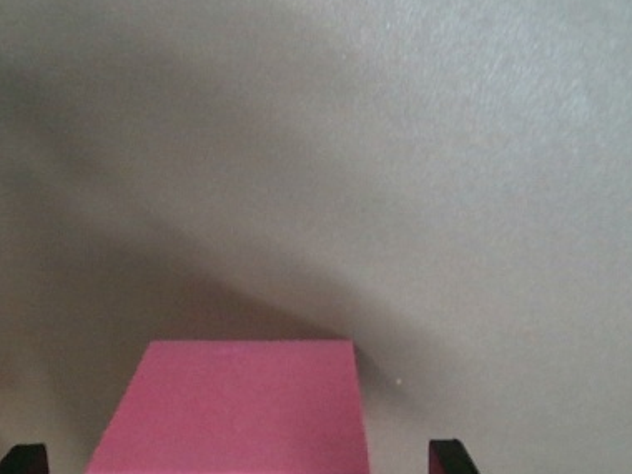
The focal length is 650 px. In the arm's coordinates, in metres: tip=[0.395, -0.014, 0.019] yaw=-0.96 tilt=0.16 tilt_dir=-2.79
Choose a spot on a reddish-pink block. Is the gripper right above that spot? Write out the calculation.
Reddish-pink block: at (228, 471)
Going straight down, the gripper lands at: (240, 449)
Offset right in the picture ~ 0.002 m
Offset up in the picture ~ 0.018 m, ignoring height (the point only appears below the landing spot because of the viewpoint)
Picture right, in the arm's axes = (cos(yaw), sin(yaw)) = (cos(-0.96), sin(-0.96)) = (0.574, -0.819)
Picture up, in the arm's axes = (-sin(yaw), cos(yaw)) = (0.819, 0.574)
Move = offset right * picture right + offset up * picture up = 0.002 * (0.574, -0.819) + 0.018 * (0.819, 0.574) = (0.016, 0.009) m
New position = tip + move = (0.395, -0.014) + (0.016, 0.009) = (0.411, -0.005) m
Length of the move = sqrt(0.016**2 + 0.009**2) = 0.018 m
Lined up (within 0.02 m)? 0.018 < 0.02, so yes
